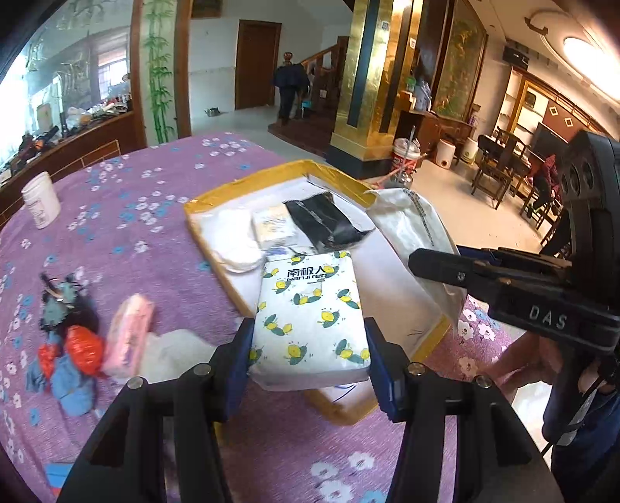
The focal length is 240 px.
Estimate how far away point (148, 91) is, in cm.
79.6
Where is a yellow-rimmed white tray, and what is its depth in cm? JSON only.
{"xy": [240, 185], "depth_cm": 33.2}
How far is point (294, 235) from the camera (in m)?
0.287
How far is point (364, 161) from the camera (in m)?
2.037
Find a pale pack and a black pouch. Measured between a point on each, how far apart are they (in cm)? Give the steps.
Pale pack: at (272, 226), depth ~ 29.0 cm
Black pouch: at (325, 222), depth ~ 27.8 cm
Offset in the image plane ~ 6.4 cm
Depth offset = 29.0 - 27.8 = 1.2 cm
Straight-line distance = sqrt(offset in the image plane**2 + depth offset**2) = sqrt(6.4**2 + 1.2**2) = 6.5 cm
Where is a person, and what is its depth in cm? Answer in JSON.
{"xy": [290, 89], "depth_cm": 247.2}
